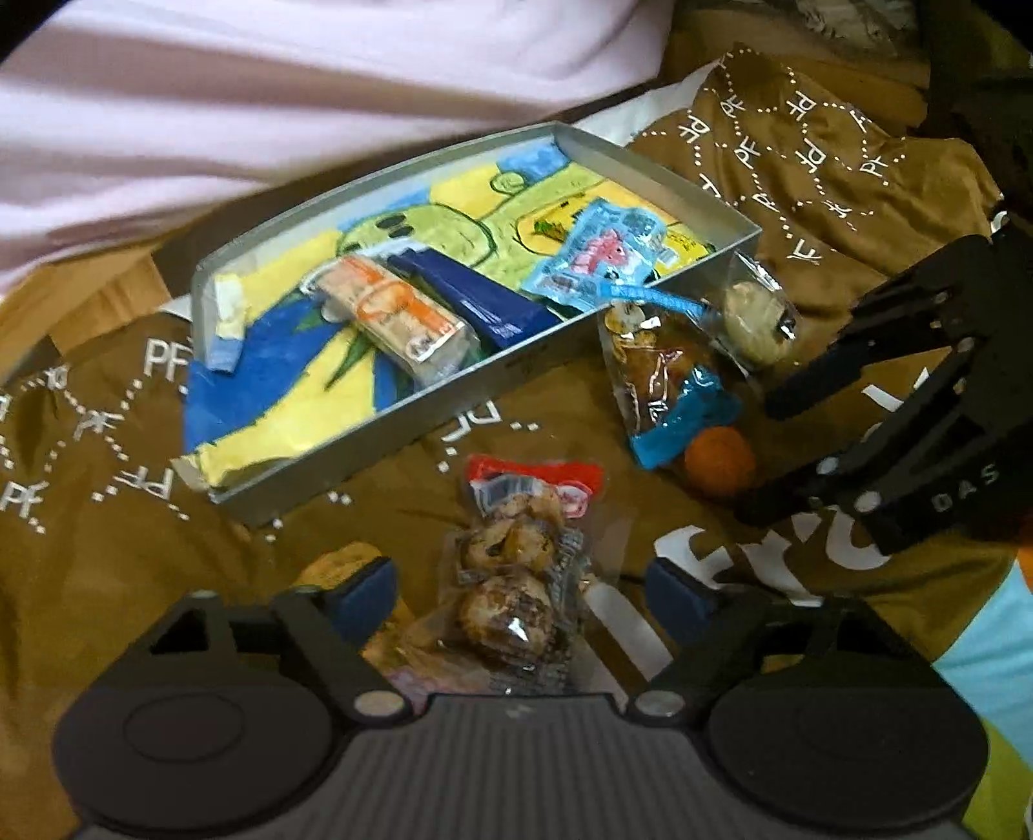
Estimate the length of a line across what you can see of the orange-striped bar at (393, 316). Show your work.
Physical size ≈ 3.8 cm
Opposite edges: (372, 342), (417, 288)
Size in pixels = sqrt((417 - 372)^2 + (342 - 288)^2) = 70 px
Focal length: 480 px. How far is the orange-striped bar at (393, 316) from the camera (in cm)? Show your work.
Distance from the camera = focal length * physical size / size in pixels = 480 * 3.8 / 70 = 26.1 cm
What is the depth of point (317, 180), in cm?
33.8
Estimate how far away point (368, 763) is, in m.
0.046
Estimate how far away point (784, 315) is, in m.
0.232
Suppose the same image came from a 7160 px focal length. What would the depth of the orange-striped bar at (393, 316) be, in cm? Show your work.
Distance from the camera = focal length * physical size / size in pixels = 7160 * 3.8 / 70 = 388.7 cm
